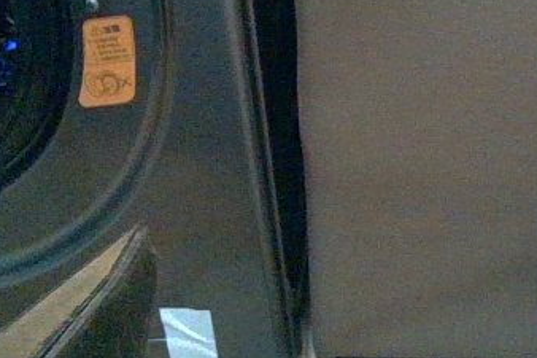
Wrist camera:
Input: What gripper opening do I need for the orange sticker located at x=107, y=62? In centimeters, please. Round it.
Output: 3cm.
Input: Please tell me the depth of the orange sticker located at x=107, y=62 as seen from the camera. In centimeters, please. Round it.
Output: 41cm.
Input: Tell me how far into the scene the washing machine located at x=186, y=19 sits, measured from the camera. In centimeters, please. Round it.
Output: 39cm.
